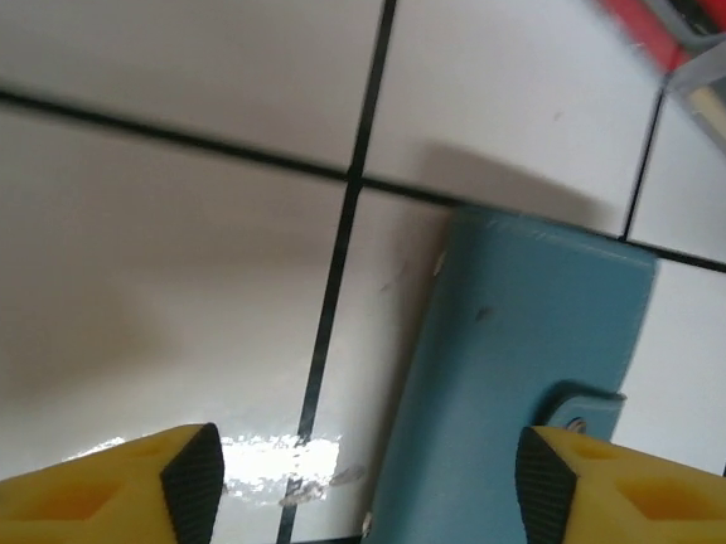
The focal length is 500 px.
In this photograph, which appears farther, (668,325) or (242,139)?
(668,325)

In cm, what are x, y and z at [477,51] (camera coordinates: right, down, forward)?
(3.0, -5.8, 13.0)

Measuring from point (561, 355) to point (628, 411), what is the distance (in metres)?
0.071

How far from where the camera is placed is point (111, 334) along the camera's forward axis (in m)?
0.107

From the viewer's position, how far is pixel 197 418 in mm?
118

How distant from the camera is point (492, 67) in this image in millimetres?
133

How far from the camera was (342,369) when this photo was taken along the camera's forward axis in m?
0.131

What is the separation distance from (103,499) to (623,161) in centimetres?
16.4

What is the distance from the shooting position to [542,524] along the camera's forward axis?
0.268 ft

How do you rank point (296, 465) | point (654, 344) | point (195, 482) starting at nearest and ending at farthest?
point (195, 482), point (296, 465), point (654, 344)

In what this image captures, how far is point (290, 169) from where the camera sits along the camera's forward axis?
11.6 cm

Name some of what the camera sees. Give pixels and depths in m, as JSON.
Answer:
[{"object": "teal card holder", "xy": [528, 341], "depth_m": 0.128}]

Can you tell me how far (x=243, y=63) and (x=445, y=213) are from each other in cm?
6.3

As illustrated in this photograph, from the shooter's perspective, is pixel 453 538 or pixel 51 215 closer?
pixel 51 215

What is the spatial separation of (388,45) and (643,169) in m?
0.098

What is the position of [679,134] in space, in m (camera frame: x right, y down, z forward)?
(0.107, -0.047, 0.167)

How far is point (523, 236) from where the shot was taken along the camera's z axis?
12.1 cm

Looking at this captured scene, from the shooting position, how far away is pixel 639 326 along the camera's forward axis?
14.7cm
